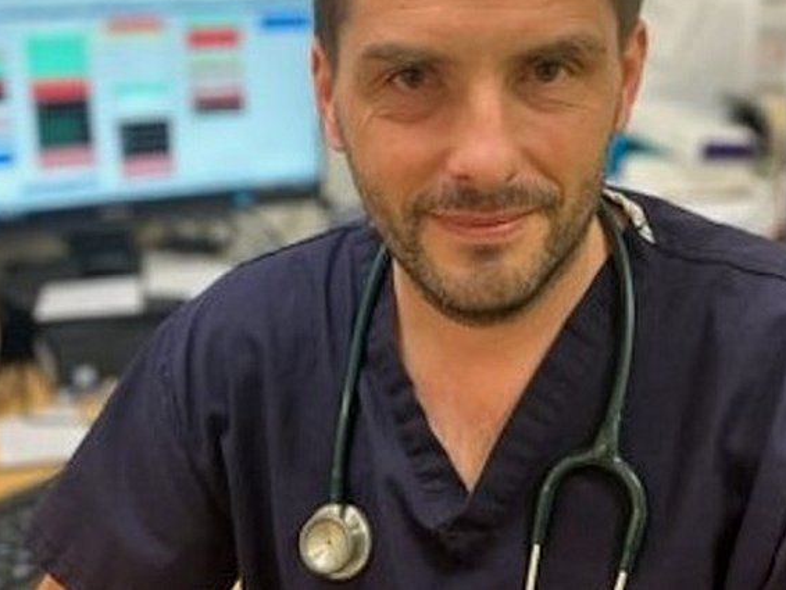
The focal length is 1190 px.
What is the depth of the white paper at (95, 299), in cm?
155.2
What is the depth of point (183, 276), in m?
1.676
